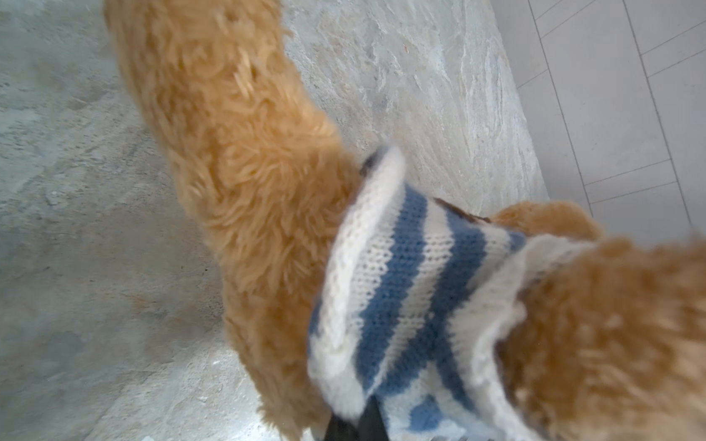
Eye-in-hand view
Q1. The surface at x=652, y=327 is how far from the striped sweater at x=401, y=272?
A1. 5.0cm

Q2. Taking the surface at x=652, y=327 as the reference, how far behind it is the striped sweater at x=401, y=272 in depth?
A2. 2.7cm

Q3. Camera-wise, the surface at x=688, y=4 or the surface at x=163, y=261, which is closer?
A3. the surface at x=163, y=261

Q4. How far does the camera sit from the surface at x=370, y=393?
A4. 7.9cm

